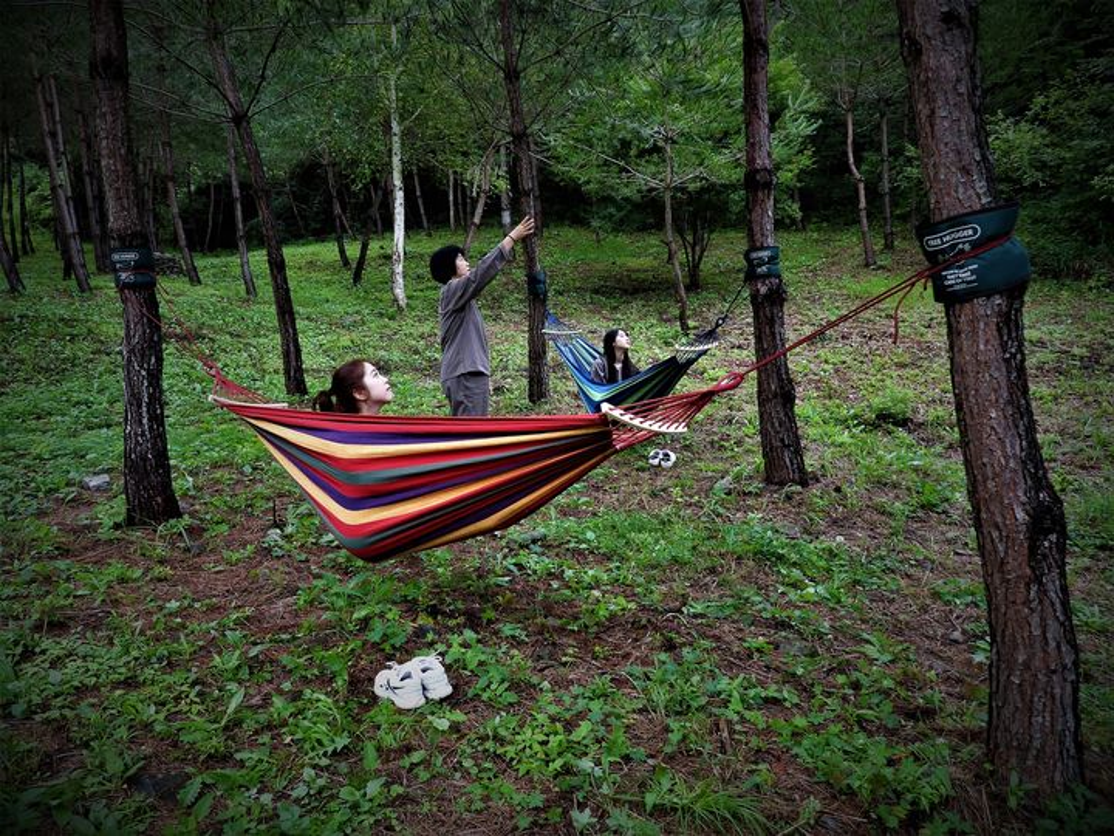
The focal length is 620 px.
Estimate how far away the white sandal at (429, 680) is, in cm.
216.2
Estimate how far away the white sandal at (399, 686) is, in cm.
212.3
